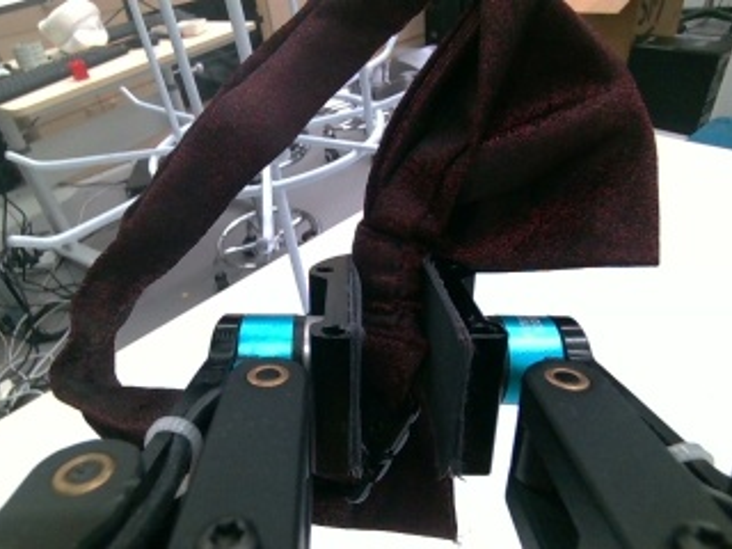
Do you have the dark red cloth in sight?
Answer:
Yes.
